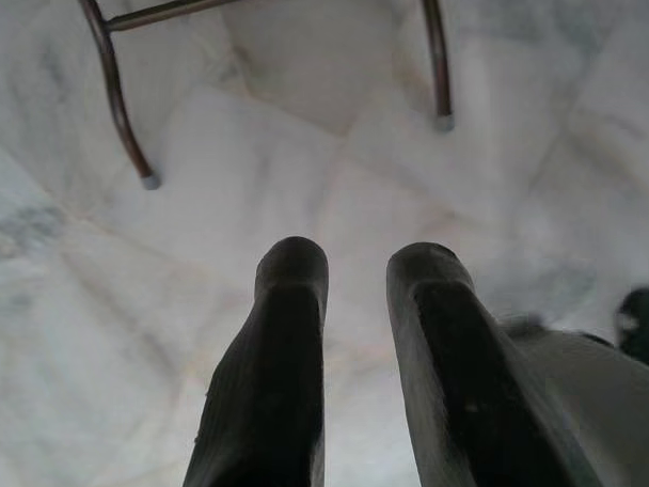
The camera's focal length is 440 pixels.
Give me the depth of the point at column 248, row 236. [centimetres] 65.0
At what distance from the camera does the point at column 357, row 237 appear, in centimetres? 62.5
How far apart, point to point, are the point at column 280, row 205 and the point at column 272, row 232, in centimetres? 4.1
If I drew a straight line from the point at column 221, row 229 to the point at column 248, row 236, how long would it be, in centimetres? 4.3
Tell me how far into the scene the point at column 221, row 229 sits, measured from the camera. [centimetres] 65.6
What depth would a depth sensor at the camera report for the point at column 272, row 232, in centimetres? 64.4
